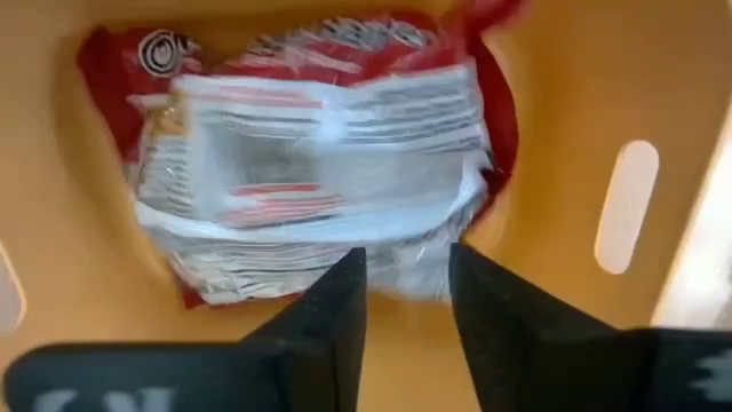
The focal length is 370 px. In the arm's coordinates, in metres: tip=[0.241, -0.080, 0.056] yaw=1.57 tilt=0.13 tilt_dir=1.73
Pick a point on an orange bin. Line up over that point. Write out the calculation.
Orange bin: pixel (615, 64)
Going straight down, the gripper lands at: (388, 242)
Error right in the image ≈ 0.067 m
Error up in the image ≈ 0.057 m
Image right, in the arm's axes = (cos(yaw), sin(yaw)) = (cos(1.57), sin(1.57)) = (0.001, 1.000)
Image up, in the arm's axes = (-sin(yaw), cos(yaw)) = (-1.000, 0.001)
Move = error right · image right + error up · image up = 0.067 · (0.001, 1.000) + 0.057 · (-1.000, 0.001) = (-0.057, 0.067) m
New position = tip + move = (0.241, -0.080) + (-0.057, 0.067) = (0.184, -0.013) m
Distance to move = √((-0.057)² + 0.067²) = 0.088 m
Already lined up (within 0.02 m)? 0.088 ≥ 0.02, so no
